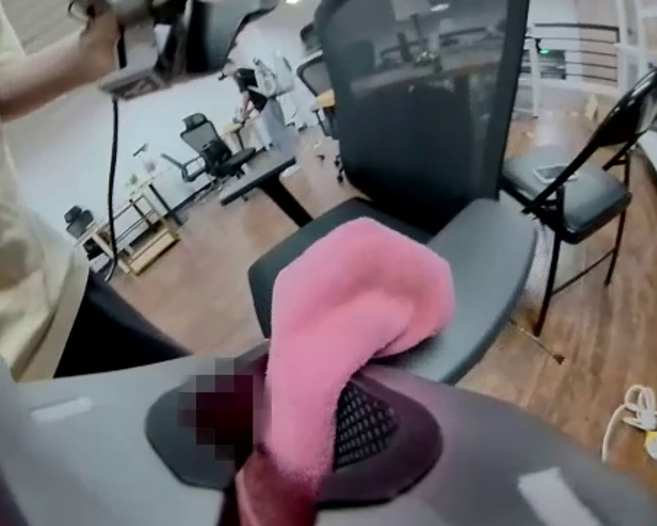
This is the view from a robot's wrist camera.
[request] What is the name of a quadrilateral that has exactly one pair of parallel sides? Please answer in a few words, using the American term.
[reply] A trapezoid
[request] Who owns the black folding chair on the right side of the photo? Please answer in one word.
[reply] Unknown
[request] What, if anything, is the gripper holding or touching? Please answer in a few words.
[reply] A pink, fuzzy cloth item
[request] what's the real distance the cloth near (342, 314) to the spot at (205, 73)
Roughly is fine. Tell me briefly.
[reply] 260 millimetres or so.
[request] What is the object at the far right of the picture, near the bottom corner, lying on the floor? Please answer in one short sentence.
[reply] It is a white cable.
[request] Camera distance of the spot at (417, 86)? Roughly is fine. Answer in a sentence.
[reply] The depth is 305 millimetres.
